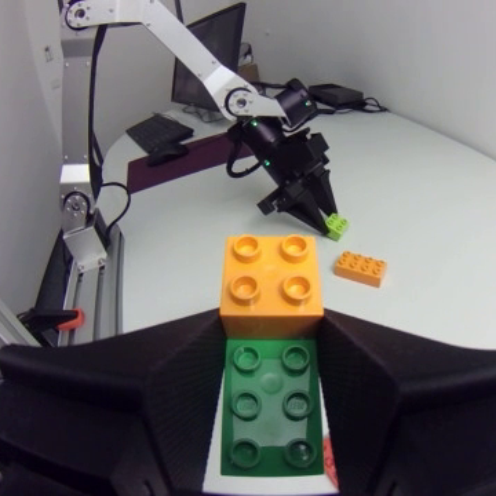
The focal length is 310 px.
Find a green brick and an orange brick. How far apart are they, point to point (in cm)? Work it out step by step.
Green brick: at (270, 414), depth ~ 8.9 cm
Orange brick: at (270, 290), depth ~ 10.0 cm
Offset in the image plane ~ 4.0 cm
Depth offset = 10.0 - 8.9 = 1.1 cm
Total distance = sqrt(offset in the image plane**2 + depth offset**2) = sqrt(4.0**2 + 1.1**2) = 4.1 cm
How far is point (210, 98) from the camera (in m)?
1.02
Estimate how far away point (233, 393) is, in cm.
9.2
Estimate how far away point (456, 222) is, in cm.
47.5
